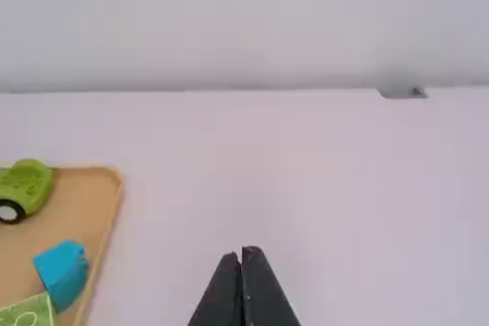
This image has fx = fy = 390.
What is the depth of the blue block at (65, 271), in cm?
29.2
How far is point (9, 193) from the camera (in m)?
0.339
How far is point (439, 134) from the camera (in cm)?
47.1
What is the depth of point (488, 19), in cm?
54.6
